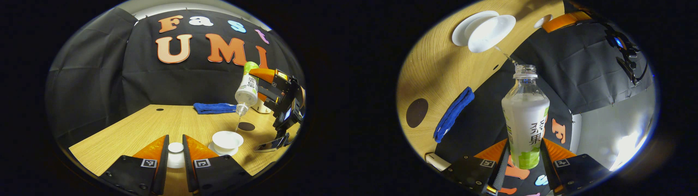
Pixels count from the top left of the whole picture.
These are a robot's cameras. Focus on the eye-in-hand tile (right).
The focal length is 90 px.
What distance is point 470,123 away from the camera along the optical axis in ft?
1.407

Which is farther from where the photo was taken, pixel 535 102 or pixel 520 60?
pixel 520 60

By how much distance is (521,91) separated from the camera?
0.098 m

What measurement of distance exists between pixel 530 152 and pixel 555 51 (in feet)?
3.151

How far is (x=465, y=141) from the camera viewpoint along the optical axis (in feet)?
1.173

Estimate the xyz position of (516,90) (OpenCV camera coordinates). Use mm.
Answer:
(-9, -13, 100)

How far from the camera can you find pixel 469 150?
1.114ft

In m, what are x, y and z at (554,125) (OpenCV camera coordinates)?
(0.320, 0.305, 0.858)

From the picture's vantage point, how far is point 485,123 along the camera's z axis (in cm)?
48.4

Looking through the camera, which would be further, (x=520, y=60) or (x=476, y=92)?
(x=520, y=60)

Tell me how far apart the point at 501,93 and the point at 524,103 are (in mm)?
548

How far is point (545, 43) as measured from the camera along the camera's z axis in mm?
690

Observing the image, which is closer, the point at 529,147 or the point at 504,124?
the point at 529,147

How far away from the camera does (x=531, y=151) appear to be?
4.28 inches

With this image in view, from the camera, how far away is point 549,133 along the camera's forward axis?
2.513 feet

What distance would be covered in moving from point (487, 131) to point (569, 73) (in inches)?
39.06

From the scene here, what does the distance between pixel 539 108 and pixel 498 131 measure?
0.497 meters

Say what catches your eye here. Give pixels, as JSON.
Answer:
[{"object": "inverted water bottle", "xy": [525, 120]}]
